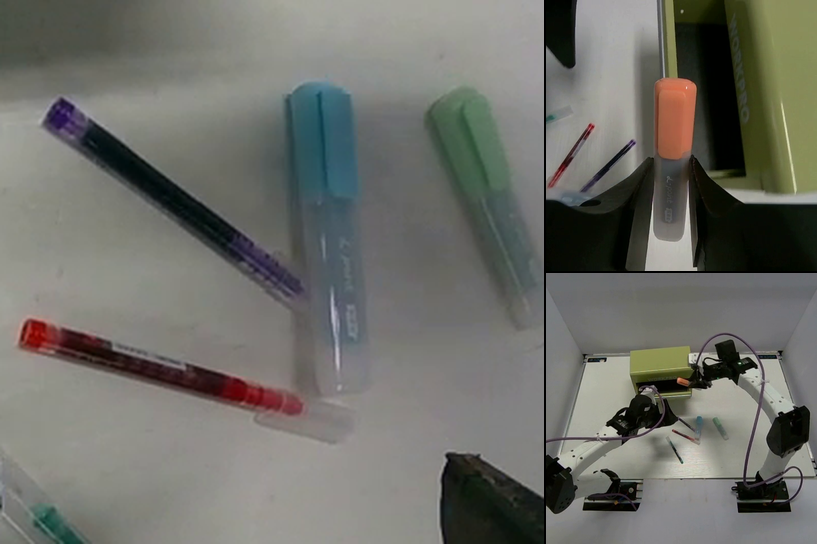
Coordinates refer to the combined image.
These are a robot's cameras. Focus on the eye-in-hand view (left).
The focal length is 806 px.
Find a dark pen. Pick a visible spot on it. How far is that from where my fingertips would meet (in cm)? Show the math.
Where the fingertips would meet: at (215, 470), depth ~ 14.9 cm
Dark pen: at (174, 203), depth ~ 27.9 cm
Ahead = object depth - fingertip depth = 27.9 - 14.9 = 13.0 cm
Right of the fingertips ~ -1.9 cm
Down from the fingertips ~ -7.8 cm
Total distance = sqrt(ahead**2 + right**2 + down**2) = sqrt(13.0**2 + (-1.9)**2 + (-7.8)**2) = 15.3 cm
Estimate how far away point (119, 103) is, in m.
0.270
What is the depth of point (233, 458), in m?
0.309
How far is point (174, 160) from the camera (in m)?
0.283
